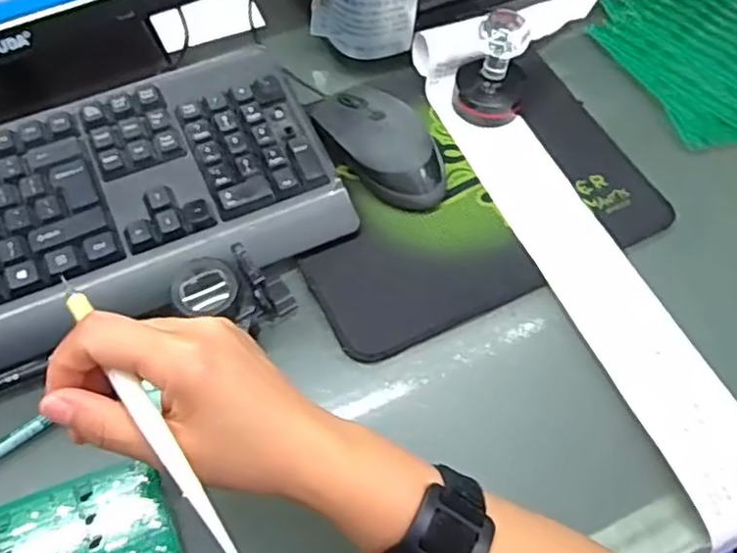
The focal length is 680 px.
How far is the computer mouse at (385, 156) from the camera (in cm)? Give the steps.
Opposite edges: (324, 97), (442, 201)
Physical size ≈ 11.0 cm
Size in the image = √((442 − 324)² + (201 − 97)²) = 157 px
Distance from the camera = focal length × physical size / size in the image = 680 × 11.0 / 157 = 47.6 cm
